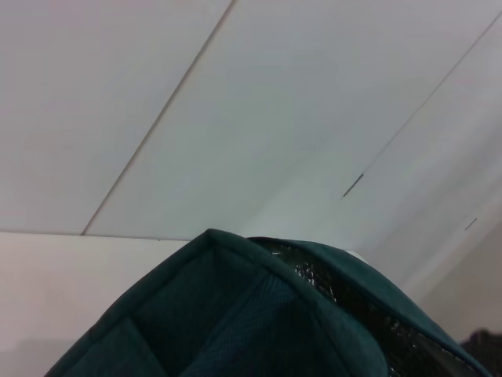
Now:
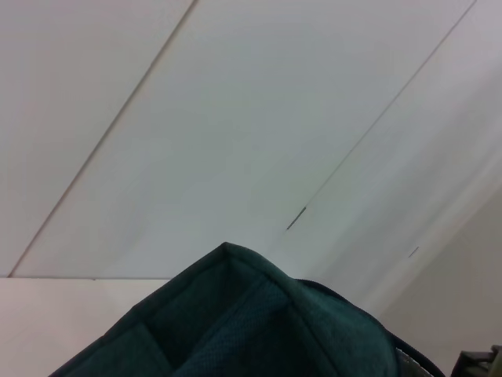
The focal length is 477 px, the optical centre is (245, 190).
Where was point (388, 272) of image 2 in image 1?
[443, 244]
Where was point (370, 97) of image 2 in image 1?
[436, 57]
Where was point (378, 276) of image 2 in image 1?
[433, 248]
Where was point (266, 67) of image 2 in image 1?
[330, 25]
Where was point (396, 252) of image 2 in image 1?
[453, 223]
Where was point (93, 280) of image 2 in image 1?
[157, 241]
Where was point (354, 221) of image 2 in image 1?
[412, 190]
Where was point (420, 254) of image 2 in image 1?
[478, 225]
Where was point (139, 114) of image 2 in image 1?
[203, 75]
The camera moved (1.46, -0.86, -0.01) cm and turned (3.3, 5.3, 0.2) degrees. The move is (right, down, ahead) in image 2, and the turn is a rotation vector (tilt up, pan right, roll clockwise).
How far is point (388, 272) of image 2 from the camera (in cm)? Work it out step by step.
Match in image 1: (443, 244)
Lens distortion: small
With the camera's turn undone = (443, 244) rotated by (-3.3, -5.3, -0.2) degrees = (395, 269)
Parallax in x = 395 - 388 = 7 px, too small to triangulate
Depth ≈ 128.0 cm
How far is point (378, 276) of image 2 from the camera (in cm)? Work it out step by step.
Match in image 1: (433, 248)
Lens distortion: small
With the camera's turn undone = (433, 248) rotated by (-3.3, -5.3, -0.2) degrees = (385, 273)
Parallax in x = 385 - 378 = 7 px, too small to triangulate
Depth ≈ 123.2 cm
